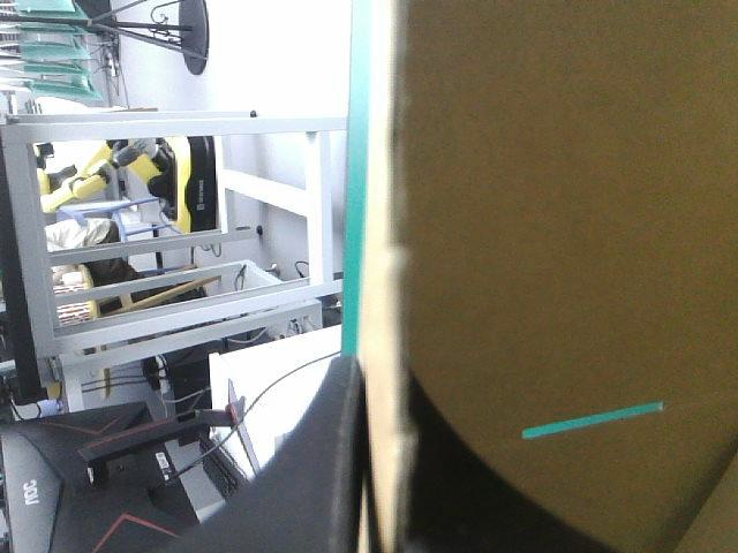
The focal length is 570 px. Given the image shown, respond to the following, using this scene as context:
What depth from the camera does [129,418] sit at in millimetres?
1910

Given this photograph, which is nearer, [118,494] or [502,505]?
[502,505]

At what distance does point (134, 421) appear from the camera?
1.90 m

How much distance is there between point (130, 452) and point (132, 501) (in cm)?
14.6

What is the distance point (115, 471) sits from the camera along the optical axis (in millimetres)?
1632

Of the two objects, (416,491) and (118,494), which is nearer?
(416,491)

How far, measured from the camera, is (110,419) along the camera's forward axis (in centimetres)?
190.6

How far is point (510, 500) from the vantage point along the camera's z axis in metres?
0.07

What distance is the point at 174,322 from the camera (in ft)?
6.64

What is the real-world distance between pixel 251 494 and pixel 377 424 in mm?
30

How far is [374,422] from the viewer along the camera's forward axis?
0.10 m

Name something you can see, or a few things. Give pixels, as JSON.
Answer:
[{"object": "board", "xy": [552, 207]}]

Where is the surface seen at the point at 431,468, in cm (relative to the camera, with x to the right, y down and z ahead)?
(0.9, 2.9, 7.6)

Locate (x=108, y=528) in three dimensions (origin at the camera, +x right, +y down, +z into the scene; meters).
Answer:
(-0.639, 0.703, 1.443)

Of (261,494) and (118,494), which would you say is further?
(118,494)

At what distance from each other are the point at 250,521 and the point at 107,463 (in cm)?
182.5

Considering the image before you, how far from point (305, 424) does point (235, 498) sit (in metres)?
0.02

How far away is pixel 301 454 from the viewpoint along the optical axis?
8.0 centimetres
